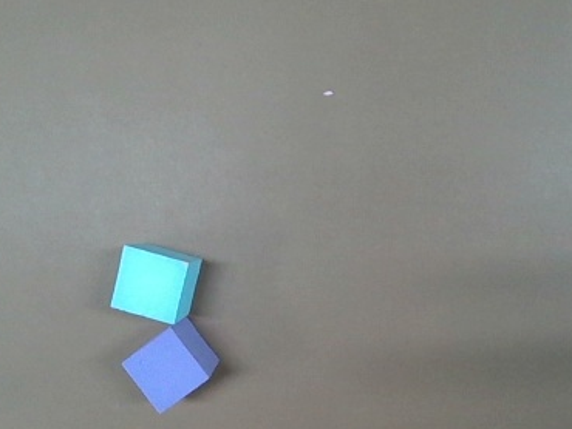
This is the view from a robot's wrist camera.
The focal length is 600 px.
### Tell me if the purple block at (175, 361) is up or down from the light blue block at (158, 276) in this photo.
down

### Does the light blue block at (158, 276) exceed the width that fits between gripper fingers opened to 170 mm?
no

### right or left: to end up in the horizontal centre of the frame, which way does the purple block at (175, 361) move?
right

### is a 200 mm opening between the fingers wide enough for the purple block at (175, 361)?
yes

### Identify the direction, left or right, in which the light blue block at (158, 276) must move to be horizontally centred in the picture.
right

